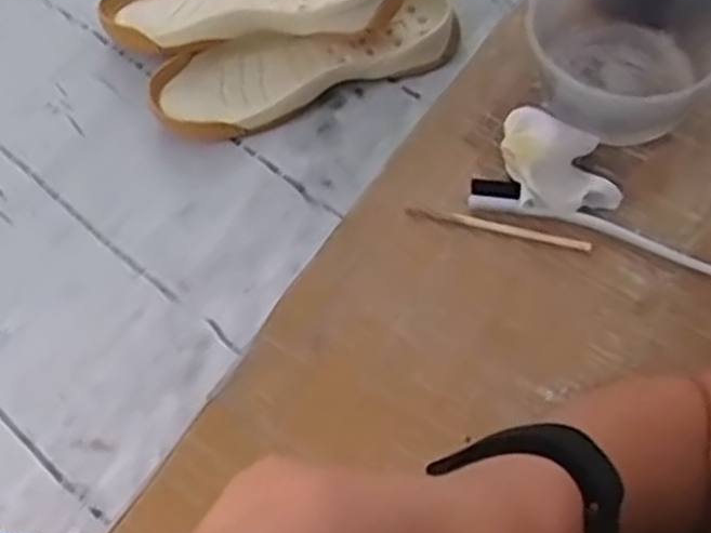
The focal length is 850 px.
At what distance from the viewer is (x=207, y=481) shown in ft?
1.643

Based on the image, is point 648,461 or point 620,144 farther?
point 620,144

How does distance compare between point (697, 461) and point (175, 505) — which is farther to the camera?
point (175, 505)

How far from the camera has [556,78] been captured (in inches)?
21.38

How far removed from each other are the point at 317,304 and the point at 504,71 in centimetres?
25.4

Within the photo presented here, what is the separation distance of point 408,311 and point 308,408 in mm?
86

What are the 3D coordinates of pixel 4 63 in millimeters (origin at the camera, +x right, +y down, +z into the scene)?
(-294, -172, 730)

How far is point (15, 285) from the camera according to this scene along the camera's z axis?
0.621 m

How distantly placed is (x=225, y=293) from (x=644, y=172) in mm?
303

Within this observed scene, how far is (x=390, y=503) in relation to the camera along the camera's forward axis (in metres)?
0.197

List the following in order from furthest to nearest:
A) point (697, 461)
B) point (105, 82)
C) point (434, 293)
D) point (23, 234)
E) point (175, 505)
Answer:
point (105, 82), point (23, 234), point (434, 293), point (175, 505), point (697, 461)

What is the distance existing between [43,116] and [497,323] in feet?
1.339

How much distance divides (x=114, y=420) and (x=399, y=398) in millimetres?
189

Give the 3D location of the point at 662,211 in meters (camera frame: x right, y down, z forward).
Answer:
(0.208, -0.037, 0.563)

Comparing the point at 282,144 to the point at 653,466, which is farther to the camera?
the point at 282,144

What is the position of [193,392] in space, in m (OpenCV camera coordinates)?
(-0.105, 0.082, 0.570)

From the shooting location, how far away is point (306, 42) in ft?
2.246

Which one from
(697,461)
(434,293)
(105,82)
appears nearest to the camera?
(697,461)

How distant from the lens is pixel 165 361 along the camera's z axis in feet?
1.913

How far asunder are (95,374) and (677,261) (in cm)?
39.1

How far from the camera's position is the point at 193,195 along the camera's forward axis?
649mm

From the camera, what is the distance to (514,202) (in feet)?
1.846

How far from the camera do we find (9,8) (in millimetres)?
764
